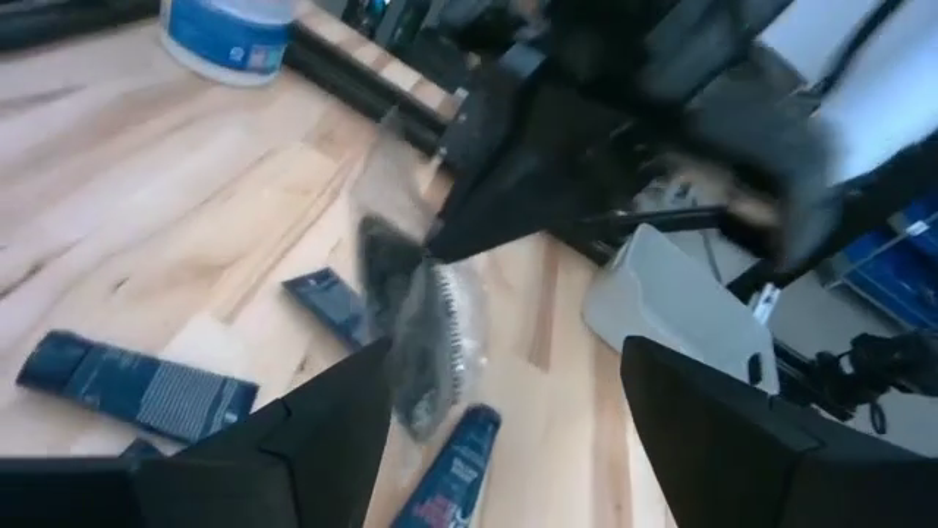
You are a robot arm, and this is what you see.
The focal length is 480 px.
Prompt: In this wrist-cam shot, is the packet at 421,326 on the left or the right side of the fingers? Return JSON.
Response: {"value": "left"}

Prompt: After going 10 cm forward, am I still short of the packet at 421,326? Return JSON.
Response: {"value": false}

